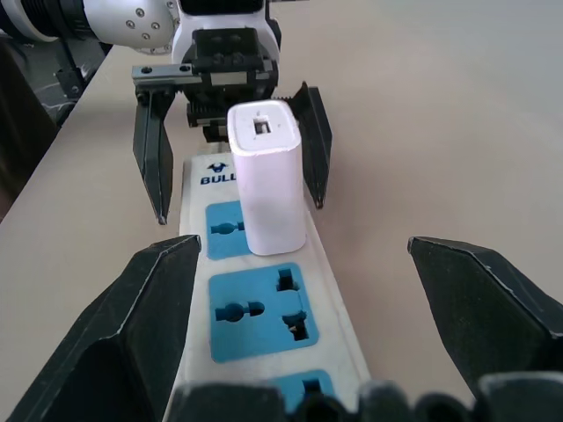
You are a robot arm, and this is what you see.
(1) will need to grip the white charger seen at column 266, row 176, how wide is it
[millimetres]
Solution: 23 mm
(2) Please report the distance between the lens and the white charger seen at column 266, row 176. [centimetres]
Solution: 11.8 cm
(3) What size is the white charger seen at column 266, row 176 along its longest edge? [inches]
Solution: 2.4 in
